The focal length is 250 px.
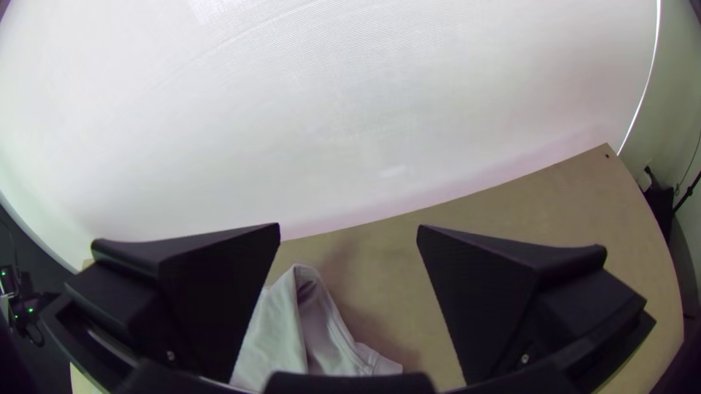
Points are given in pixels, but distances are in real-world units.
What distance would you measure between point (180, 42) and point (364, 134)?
0.538ft

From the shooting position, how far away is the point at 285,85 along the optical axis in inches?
6.70

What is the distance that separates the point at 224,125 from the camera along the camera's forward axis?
186 millimetres

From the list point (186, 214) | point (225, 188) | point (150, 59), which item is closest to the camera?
point (150, 59)

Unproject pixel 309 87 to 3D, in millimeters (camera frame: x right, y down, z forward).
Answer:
(-28, -57, 174)

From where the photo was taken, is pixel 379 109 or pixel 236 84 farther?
pixel 379 109

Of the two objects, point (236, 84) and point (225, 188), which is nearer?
point (236, 84)

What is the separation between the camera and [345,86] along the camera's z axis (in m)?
0.177

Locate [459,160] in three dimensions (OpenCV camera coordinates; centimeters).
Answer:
(11.2, -0.6, 23.7)

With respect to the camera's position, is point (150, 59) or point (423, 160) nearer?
point (150, 59)

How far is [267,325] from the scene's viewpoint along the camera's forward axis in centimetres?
19.6

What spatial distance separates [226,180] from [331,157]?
0.356 feet

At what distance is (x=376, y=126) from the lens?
0.667 feet

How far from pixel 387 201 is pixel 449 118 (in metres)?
0.107

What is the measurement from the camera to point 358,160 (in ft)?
0.741

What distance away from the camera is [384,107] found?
0.192m

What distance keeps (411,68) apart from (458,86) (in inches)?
1.78

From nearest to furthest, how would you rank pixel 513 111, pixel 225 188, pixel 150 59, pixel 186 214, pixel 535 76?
pixel 150 59 < pixel 535 76 < pixel 513 111 < pixel 225 188 < pixel 186 214

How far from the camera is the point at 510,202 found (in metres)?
0.206

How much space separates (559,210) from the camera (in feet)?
0.584

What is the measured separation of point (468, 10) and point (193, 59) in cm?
20.0

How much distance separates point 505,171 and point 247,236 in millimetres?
261

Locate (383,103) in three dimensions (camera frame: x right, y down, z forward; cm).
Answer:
(2.7, -4.8, 18.9)
